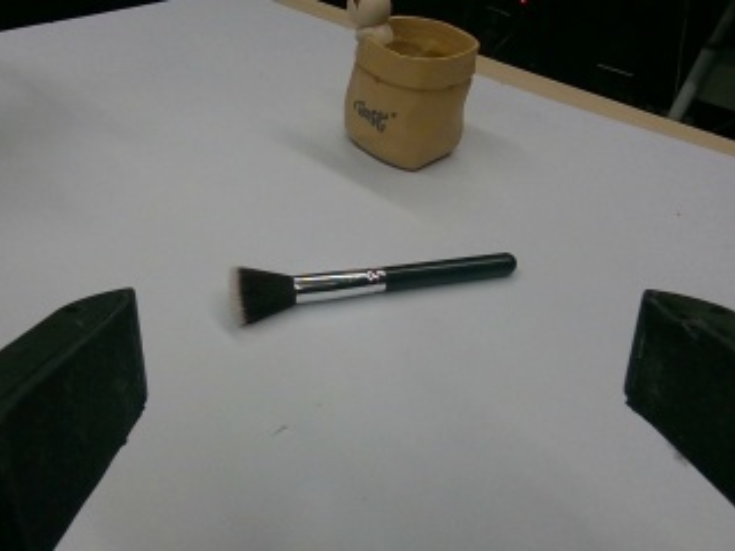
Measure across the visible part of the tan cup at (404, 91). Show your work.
Actual size ≈ 7.6 cm
Opposite edges: (349, 81), (462, 102)
Size in the image = √((462 − 349)² + (102 − 81)²) = 115 px
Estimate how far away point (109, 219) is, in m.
0.290
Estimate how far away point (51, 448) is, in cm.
6.3
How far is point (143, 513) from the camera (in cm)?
17.2
